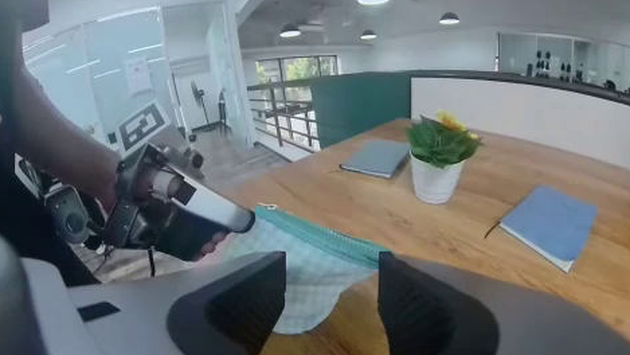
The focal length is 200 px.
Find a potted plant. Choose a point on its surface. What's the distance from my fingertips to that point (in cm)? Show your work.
Where the fingertips would meet: at (319, 247), depth ~ 10.7 cm
Potted plant: at (442, 143), depth ~ 34.0 cm
Forward = object depth - fingertip depth = 34.0 - 10.7 = 23.3 cm
Right of the fingertips ~ 20.6 cm
Down from the fingertips ~ -6.8 cm
Total distance = sqrt(forward**2 + right**2 + down**2) = sqrt(23.3**2 + 20.6**2 + (-6.8)**2) = 31.8 cm
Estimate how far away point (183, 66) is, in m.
3.200
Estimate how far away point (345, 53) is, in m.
5.259
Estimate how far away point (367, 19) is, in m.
4.870
